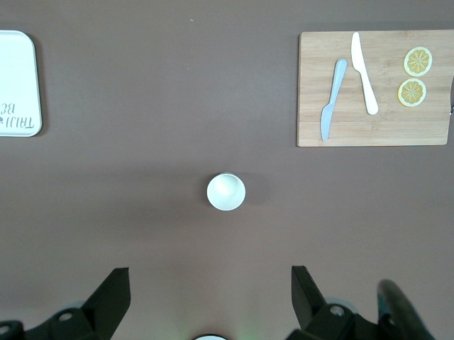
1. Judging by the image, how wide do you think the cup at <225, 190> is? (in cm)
about 8.0 cm
